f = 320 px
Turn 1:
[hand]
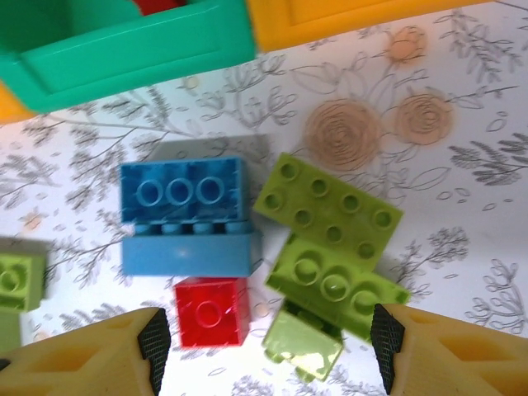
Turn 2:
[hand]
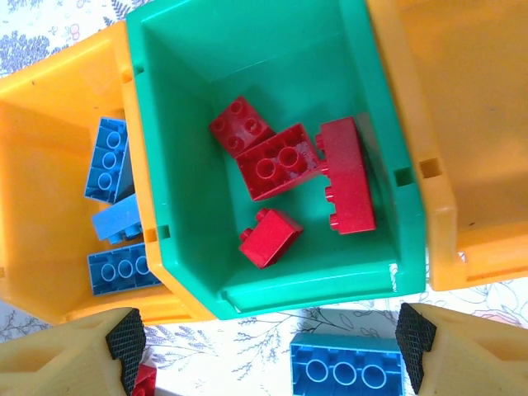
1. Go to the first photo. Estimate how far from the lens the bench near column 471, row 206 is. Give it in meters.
~0.158 m
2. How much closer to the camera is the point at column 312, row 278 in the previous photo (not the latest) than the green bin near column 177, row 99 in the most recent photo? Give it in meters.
0.032 m
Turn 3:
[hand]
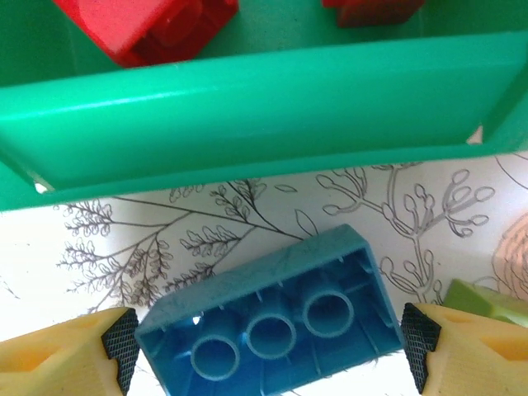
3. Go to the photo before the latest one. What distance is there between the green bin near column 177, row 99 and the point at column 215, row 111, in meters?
~0.051 m
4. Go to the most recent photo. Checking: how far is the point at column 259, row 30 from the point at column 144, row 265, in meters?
~0.079 m
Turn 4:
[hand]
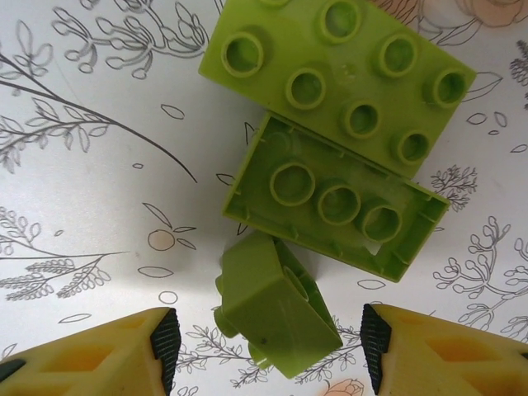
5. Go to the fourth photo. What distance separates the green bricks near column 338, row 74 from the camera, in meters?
~0.077 m
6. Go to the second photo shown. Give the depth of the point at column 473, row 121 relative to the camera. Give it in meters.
~0.187 m
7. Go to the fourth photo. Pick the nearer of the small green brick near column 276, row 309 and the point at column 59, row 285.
The small green brick near column 276, row 309
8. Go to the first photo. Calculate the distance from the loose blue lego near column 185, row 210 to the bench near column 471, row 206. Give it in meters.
~0.143 m
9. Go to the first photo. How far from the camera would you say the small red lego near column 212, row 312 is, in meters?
~0.156 m
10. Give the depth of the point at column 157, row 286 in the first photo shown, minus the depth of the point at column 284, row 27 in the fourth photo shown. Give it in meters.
0.111 m
